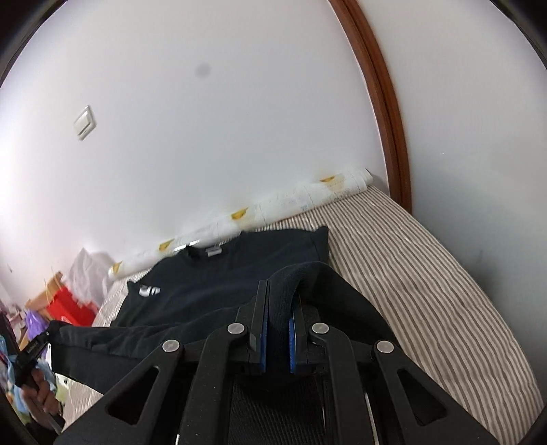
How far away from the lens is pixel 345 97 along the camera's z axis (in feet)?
1.325

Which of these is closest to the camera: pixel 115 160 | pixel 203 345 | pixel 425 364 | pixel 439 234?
pixel 203 345

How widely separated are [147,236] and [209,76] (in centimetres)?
48.7

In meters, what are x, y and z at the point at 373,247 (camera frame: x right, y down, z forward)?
(0.162, 0.024, 0.333)

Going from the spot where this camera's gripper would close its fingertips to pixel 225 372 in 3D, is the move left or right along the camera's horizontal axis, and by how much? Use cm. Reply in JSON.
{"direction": "left", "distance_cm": 1.8}

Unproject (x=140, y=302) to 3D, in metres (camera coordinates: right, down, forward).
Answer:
(-0.313, 0.156, 0.385)

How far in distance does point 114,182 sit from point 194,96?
0.342m

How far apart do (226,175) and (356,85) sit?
393 mm

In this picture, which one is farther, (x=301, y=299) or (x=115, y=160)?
(x=115, y=160)

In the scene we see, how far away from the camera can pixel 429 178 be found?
36.6 cm

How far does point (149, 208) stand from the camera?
20.49 inches

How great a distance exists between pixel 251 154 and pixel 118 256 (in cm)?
58.9

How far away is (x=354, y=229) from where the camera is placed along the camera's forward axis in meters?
0.391

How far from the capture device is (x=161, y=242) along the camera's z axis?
22.63 inches

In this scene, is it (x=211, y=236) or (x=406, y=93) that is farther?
(x=211, y=236)

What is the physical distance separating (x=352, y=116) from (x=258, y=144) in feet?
0.779

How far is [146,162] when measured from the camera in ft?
1.492

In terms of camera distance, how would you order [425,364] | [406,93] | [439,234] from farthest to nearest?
[439,234] → [406,93] → [425,364]

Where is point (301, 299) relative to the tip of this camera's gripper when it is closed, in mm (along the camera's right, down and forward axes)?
(11, -2, -24)

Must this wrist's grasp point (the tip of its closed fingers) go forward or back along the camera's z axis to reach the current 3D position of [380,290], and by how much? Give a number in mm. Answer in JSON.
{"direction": "forward", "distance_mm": 131}

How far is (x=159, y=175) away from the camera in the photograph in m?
0.476

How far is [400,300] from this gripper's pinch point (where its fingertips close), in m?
0.198

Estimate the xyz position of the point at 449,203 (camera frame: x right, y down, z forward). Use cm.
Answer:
(34.9, -5.9, 32.0)

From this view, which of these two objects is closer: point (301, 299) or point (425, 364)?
point (301, 299)

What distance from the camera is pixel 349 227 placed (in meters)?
0.403

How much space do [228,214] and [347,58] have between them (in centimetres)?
50.6

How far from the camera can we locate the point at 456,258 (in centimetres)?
32.4
